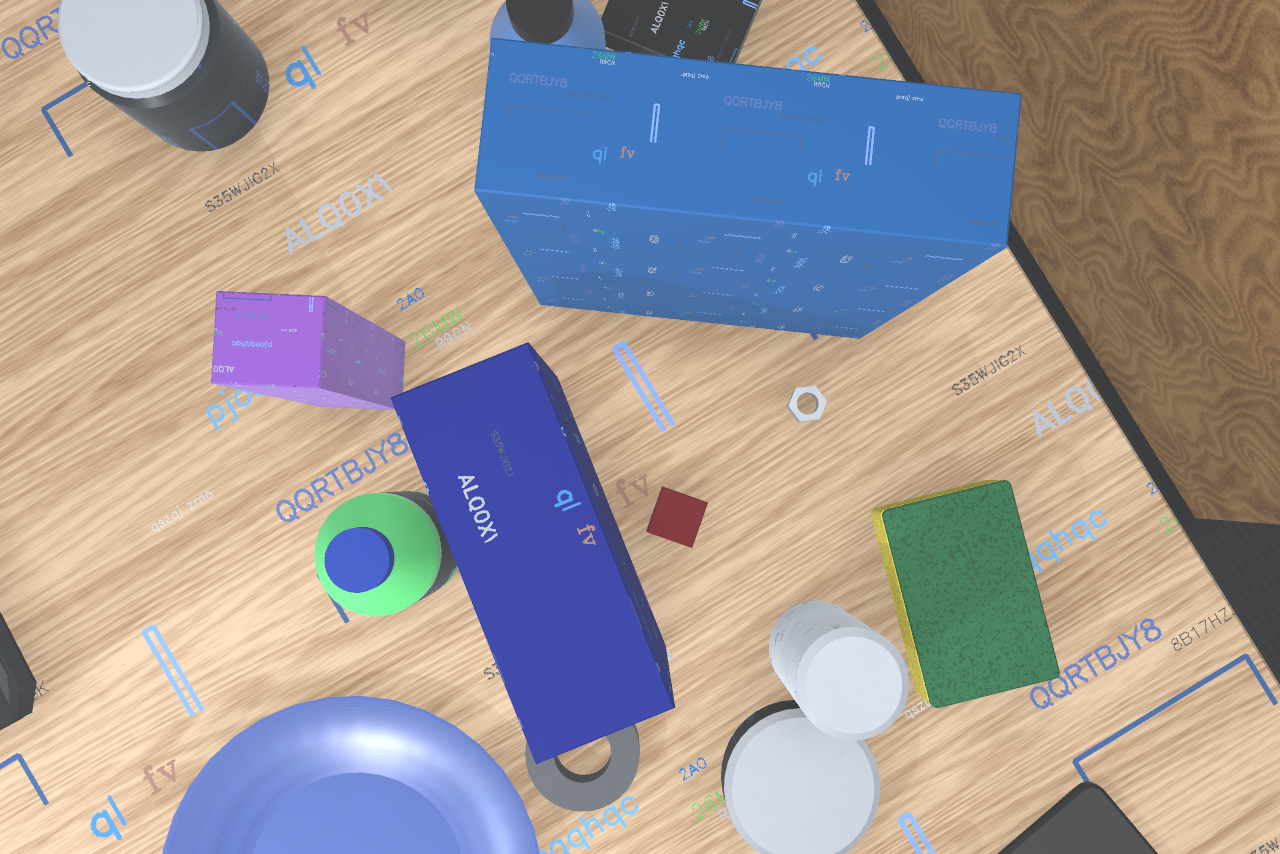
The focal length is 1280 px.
Q1. The box at (305, 351) or the sponge at (965, 593), farther from camera? Reply in plain English.
A1. In this photo, of the box at (305, 351) and the sponge at (965, 593), the more distant one is the sponge.

Q2. Camera-to-cube at (677, 517) range? Reply in plain English.
A2. Looking through the camera, the cube at (677, 517) is about 27.7 inches away.

Q3. Tell me if the point at (1016, 225) is farther away than the point at (371, 778).
A3. Yes.

